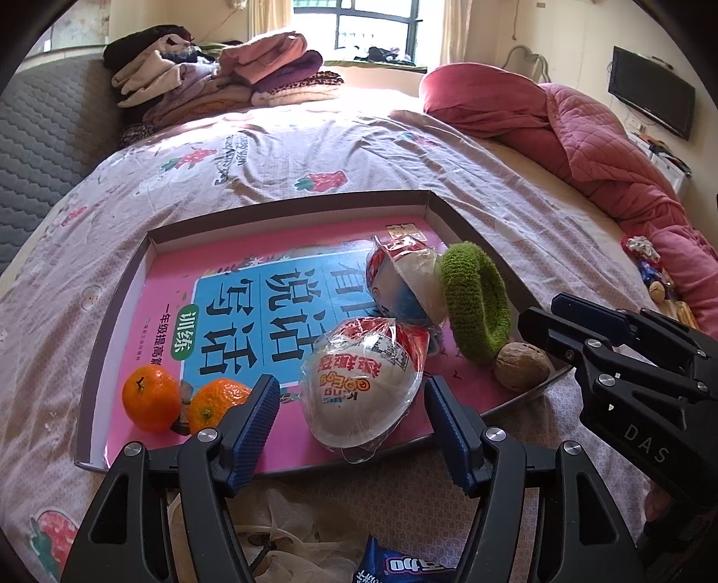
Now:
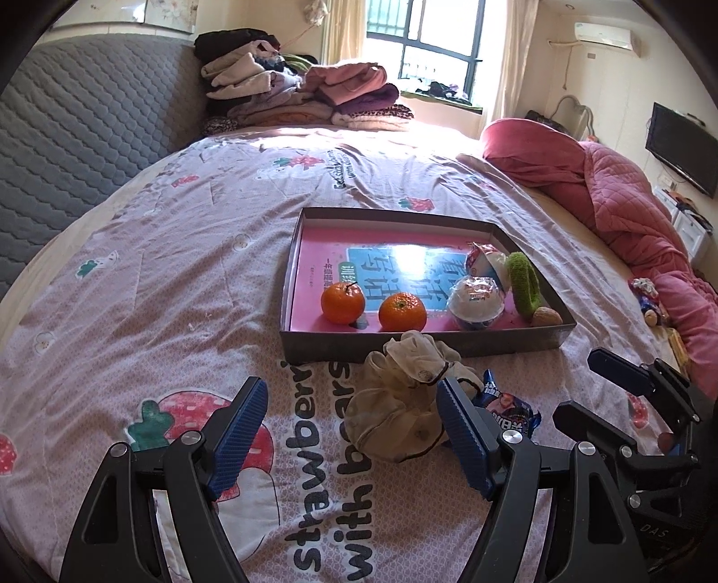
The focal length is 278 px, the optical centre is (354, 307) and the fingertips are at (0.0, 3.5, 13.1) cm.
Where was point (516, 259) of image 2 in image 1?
[456, 262]
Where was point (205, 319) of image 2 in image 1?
[54, 418]
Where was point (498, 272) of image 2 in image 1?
[420, 294]
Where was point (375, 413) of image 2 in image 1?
out of view
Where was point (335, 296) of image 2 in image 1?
[127, 400]
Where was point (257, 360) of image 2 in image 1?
[93, 476]
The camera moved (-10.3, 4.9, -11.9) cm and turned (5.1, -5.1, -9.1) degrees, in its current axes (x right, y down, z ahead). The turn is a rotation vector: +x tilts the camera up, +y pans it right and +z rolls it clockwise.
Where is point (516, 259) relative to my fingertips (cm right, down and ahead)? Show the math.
Match in image 1: (456, 262)
Lens distortion: too large to triangulate
Depth ≈ 25.6 cm
Right of the camera ≈ 17.2 cm
Down from the camera ≈ -5.1 cm
Offset = (right, down, depth) - fingertips = (17.2, -5.1, 25.6) - (0.0, 3.5, 13.1) = (17.2, -8.6, 12.5) cm
Would the fingertips close on that exact spot? no
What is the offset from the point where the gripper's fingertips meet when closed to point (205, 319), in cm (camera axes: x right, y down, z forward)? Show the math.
Match in image 1: (54, 418)
Lens distortion: too large to triangulate
Depth ≈ 23.8 cm
Right of the camera ≈ -14.3 cm
Down from the camera ≈ 1.1 cm
Offset = (right, down, depth) - fingertips = (-14.3, 1.1, 23.8) - (0.0, 3.5, 13.1) = (-14.3, -2.4, 10.7) cm
Would the fingertips close on that exact spot? no
